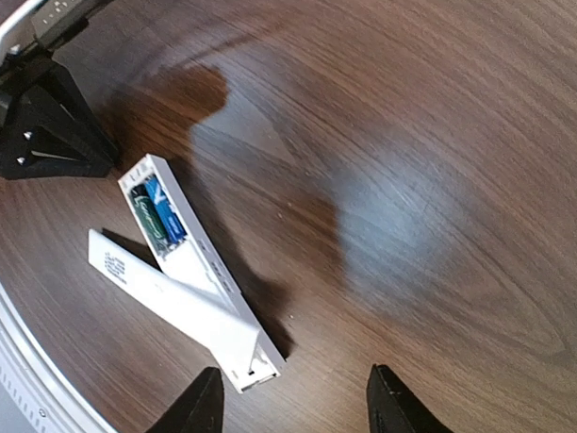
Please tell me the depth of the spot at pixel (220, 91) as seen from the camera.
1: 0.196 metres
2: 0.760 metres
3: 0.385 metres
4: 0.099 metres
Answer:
1
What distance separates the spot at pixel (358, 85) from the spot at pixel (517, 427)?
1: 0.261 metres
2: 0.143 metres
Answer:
1
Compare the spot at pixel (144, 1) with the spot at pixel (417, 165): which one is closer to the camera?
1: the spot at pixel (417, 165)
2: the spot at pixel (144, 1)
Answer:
1
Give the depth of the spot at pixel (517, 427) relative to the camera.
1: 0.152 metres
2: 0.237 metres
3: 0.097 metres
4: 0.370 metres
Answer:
1
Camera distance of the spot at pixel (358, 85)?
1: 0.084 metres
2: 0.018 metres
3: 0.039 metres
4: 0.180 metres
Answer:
4
